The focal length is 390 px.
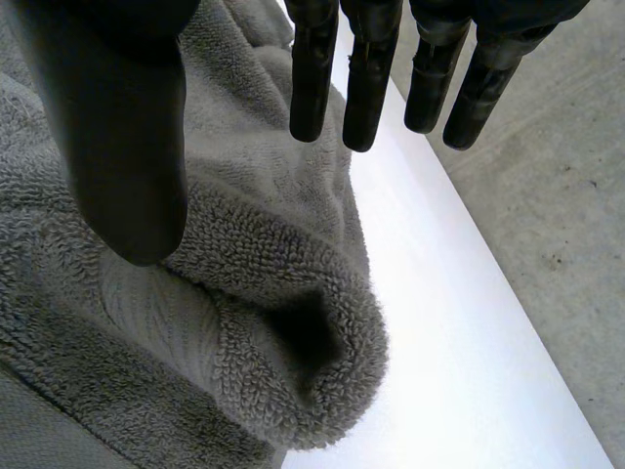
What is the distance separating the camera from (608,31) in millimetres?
528

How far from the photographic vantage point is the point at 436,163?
0.652 meters

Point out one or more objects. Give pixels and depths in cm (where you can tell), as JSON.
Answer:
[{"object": "dark hollow", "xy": [308, 333]}, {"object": "towel", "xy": [245, 323], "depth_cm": 12.2}]

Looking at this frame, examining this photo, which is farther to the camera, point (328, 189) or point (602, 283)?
point (602, 283)

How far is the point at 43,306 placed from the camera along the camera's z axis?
0.119 metres

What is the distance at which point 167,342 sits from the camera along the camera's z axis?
117mm

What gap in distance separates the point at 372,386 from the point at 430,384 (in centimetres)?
23.2

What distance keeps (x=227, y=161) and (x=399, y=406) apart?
209 millimetres

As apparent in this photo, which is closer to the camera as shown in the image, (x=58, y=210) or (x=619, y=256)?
(x=58, y=210)

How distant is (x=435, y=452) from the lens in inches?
10.96

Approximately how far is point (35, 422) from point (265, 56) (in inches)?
11.23

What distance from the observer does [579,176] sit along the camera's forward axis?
546mm

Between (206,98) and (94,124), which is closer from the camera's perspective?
(94,124)

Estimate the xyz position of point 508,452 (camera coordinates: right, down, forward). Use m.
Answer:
(0.181, 0.201, 0.346)

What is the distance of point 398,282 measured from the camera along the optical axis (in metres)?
0.360

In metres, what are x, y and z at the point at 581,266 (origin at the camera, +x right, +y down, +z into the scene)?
(0.389, 0.050, 0.543)

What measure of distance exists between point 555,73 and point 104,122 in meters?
0.681

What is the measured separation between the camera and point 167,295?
0.121 metres
